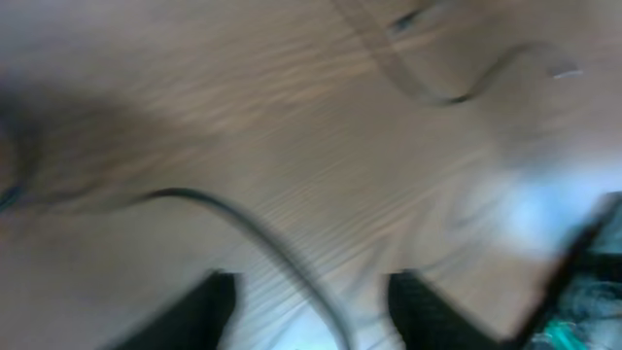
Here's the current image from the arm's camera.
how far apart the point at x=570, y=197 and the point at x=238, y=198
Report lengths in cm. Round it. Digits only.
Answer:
53
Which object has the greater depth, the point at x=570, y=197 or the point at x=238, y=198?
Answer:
point at x=570, y=197
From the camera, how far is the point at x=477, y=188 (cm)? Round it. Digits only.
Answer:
43
